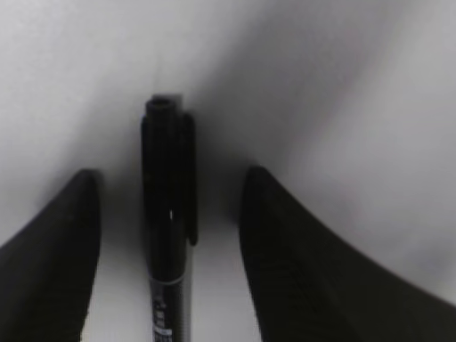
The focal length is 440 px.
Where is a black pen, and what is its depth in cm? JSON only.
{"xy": [167, 128], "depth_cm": 10.3}
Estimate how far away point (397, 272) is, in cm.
12.6
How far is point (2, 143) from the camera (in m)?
0.111
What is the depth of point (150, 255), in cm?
11.7
